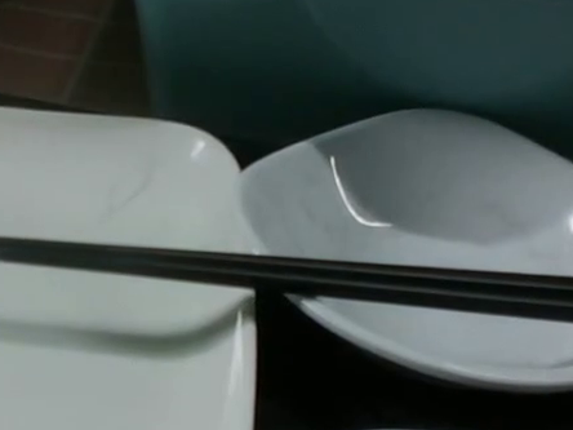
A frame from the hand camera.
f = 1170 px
camera to point (22, 338) distance pls
(A) 8 inches
(B) 13 inches
Answer: B
quick q: point (412, 412) under 6 inches from the cam?
(A) Yes
(B) No
Answer: B
Report the point-to-point distance between point (205, 235) and point (109, 359).
(A) 2 inches
(B) 5 inches
Answer: A
